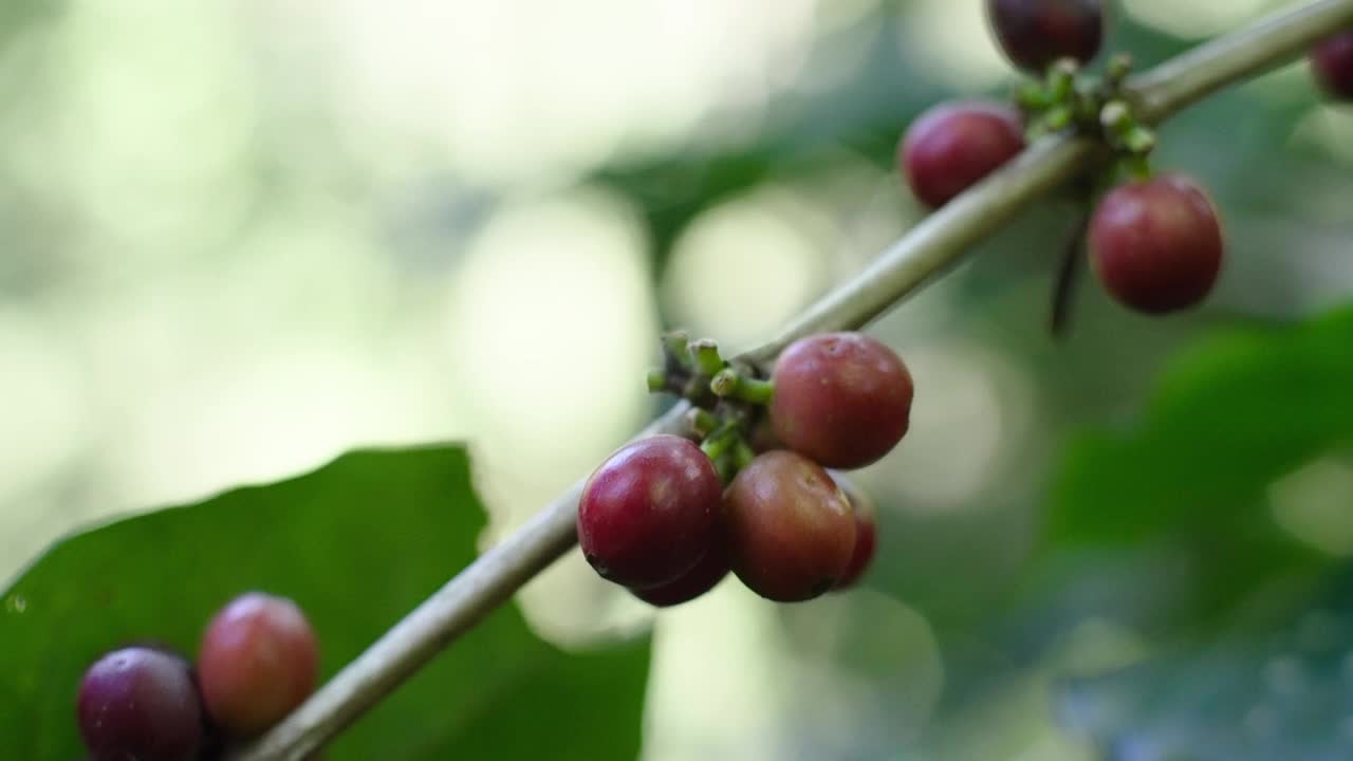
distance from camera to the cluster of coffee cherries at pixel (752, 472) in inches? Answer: 6.8 inches.
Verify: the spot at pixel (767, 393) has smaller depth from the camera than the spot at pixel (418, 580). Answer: Yep.
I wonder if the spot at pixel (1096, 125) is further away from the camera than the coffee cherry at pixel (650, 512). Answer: Yep.
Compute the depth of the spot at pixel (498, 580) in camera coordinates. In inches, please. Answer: 6.9 inches.
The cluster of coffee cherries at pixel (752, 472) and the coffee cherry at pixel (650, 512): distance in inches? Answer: 0.5 inches.
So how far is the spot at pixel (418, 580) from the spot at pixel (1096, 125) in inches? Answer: 3.7 inches.
